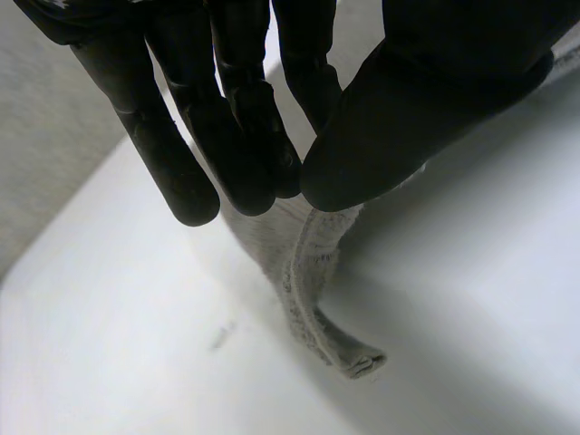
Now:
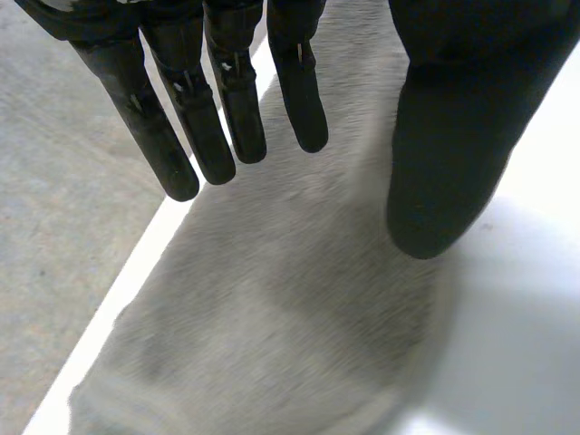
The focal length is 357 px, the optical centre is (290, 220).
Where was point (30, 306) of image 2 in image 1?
[62, 131]
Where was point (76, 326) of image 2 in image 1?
[96, 158]
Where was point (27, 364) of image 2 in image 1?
[55, 177]
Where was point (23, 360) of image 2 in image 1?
[52, 173]
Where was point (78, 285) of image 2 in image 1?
[102, 125]
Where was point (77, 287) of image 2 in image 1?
[101, 126]
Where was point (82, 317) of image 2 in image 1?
[101, 152]
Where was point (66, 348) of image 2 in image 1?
[86, 173]
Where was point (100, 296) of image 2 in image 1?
[118, 139]
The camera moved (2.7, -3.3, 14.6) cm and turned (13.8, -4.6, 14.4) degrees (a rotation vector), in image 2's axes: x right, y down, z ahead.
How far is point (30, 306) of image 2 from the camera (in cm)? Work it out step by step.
Same point in image 1: (62, 131)
Lens distortion: small
With the camera's turn undone = (62, 131) rotated by (-13.8, 4.6, -14.4) degrees = (99, 272)
Disparity in x = 99 − 30 = 69 px
Pixels from centre = 99 − 290 = -191 px
Depth = (focal length × move right − pixels from centre × move ahead) ÷ disparity = (357 × 2.7 − (-191) × 14.6) ÷ 69 = (963.9 − (-2788.6)) ÷ 69 = 3752.5 ÷ 69 = 54.4 cm
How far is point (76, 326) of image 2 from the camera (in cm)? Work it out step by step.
Same point in image 1: (96, 158)
Lens distortion: small
With the camera's turn undone = (96, 158) rotated by (-13.8, 4.6, -14.4) degrees = (133, 289)
Disparity in x = 133 − 76 = 57 px
Pixels from centre = 133 − 290 = -157 px
Depth = (focal length × move right − pixels from centre × move ahead) ÷ disparity = (357 × 2.7 − (-157) × 14.6) ÷ 57 = (963.9 − (-2292.2)) ÷ 57 = 3256.1 ÷ 57 = 57.1 cm
